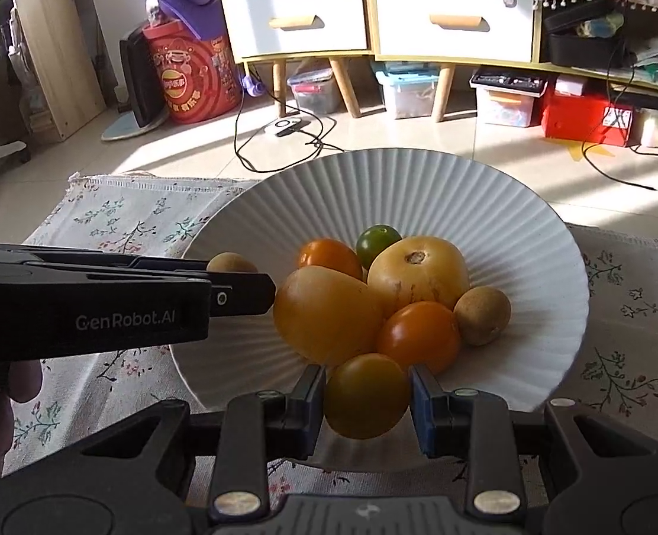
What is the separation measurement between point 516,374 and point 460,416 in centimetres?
8.4

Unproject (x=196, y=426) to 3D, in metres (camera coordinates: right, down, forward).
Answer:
(-0.029, 0.034, 0.087)

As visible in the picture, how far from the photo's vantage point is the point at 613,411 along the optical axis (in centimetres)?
17.0

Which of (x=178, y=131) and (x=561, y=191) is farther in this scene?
(x=178, y=131)

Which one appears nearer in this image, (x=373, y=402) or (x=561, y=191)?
(x=373, y=402)

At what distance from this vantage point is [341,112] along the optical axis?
3.837 feet

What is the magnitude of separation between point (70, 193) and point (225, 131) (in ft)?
2.836

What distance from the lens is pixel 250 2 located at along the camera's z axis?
946 millimetres

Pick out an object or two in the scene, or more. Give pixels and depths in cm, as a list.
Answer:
- yellow-green fruit (367, 395): 12.3 cm

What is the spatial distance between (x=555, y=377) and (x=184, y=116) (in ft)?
4.458

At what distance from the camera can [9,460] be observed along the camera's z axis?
0.187 metres

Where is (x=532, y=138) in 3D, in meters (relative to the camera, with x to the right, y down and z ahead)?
(0.493, -0.319, 0.968)

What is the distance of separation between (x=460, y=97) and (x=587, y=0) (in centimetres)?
43.9

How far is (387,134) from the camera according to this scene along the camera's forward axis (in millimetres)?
1059

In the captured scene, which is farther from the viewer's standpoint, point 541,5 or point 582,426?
point 541,5

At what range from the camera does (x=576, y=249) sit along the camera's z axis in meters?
0.193

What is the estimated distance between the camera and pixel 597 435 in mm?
71

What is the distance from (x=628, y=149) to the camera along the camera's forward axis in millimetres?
892
